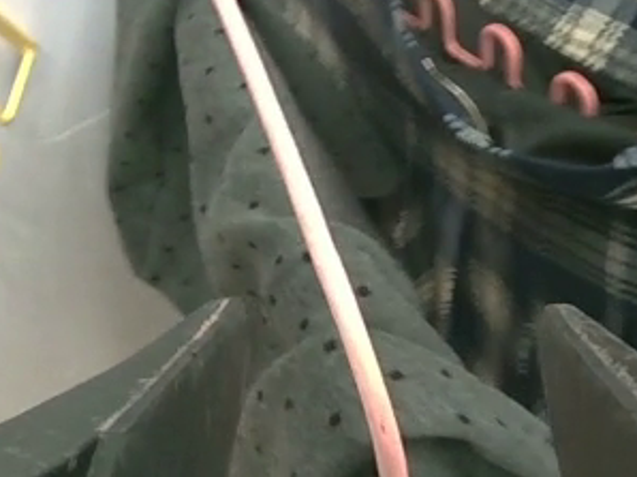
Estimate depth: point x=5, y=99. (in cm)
46.8 centimeters.
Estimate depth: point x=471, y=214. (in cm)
45.7 centimeters.
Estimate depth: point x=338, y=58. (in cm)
50.6 centimeters.
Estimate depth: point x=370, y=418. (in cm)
21.0 centimeters.
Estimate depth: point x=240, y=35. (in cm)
26.9 centimeters.
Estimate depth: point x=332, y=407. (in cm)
23.3 centimeters.
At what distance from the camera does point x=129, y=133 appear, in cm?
44.4 centimeters.
